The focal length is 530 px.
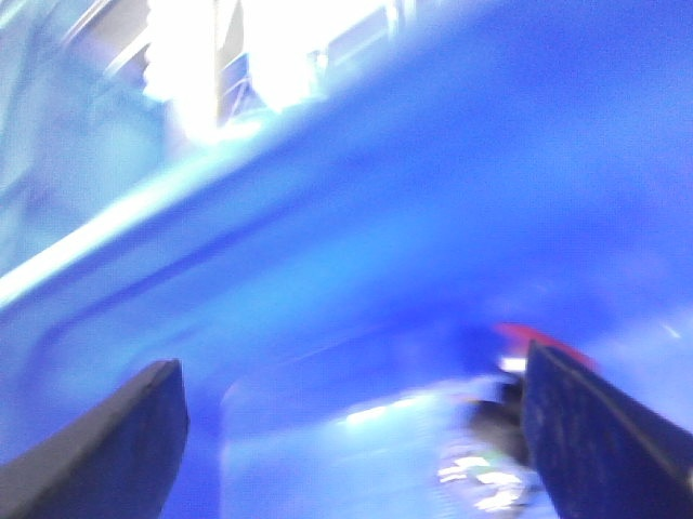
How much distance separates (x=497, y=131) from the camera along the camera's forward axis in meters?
0.184

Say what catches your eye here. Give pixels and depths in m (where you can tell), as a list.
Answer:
- red button (536, 337)
- blue box (357, 239): 0.230 m

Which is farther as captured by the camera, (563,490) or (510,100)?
(510,100)

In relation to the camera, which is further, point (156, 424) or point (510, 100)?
point (510, 100)

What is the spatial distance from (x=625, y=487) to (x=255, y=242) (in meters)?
0.171

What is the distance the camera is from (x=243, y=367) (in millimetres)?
342

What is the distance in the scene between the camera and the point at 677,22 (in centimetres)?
15.4

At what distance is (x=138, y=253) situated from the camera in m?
0.225

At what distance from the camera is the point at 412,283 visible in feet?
0.884

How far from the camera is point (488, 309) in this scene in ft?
0.927

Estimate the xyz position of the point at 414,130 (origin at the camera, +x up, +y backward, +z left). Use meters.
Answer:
(0.039, -0.179, -0.024)

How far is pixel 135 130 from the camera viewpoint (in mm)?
482

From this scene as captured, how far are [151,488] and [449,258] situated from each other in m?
0.181

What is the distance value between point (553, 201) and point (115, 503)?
19.4cm

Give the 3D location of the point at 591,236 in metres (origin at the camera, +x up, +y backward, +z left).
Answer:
(0.005, -0.248, -0.115)

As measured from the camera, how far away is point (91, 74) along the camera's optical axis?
454 millimetres

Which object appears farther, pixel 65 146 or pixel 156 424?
pixel 65 146

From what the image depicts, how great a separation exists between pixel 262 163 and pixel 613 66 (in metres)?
0.116
